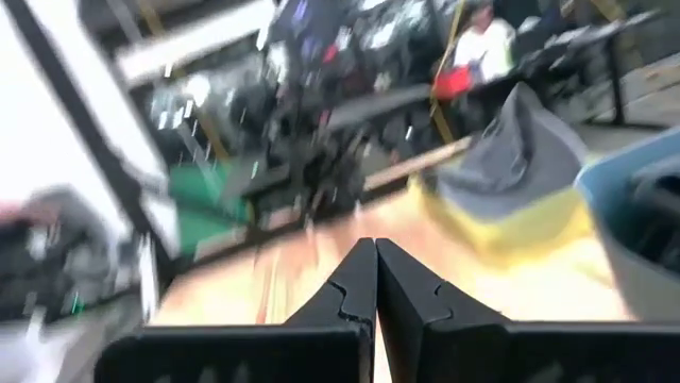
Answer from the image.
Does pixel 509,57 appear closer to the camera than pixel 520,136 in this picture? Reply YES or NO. NO
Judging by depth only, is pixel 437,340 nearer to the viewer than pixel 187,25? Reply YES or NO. YES
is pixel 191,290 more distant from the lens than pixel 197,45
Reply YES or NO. NO
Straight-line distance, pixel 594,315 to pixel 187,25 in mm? 3258
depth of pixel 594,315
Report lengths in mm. 297
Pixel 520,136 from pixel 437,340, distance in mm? 471
